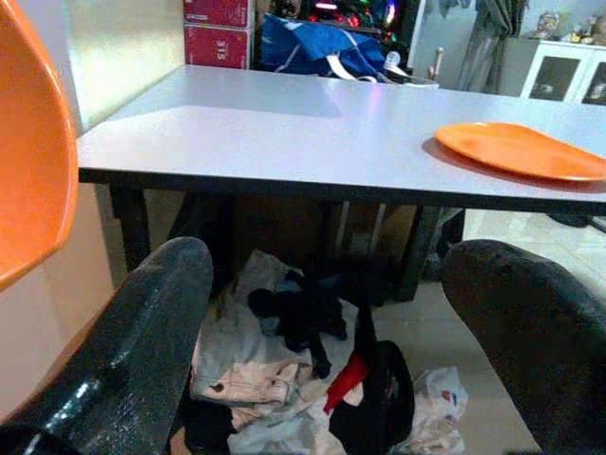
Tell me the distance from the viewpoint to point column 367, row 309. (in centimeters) 92.7 centimeters.
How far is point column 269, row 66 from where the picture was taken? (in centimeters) 104.1 centimeters.
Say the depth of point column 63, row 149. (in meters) 0.196 meters.
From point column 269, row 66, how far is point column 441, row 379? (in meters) 0.960 meters.
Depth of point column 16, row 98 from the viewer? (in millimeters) 193 millimeters.
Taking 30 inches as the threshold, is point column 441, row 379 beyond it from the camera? Yep.
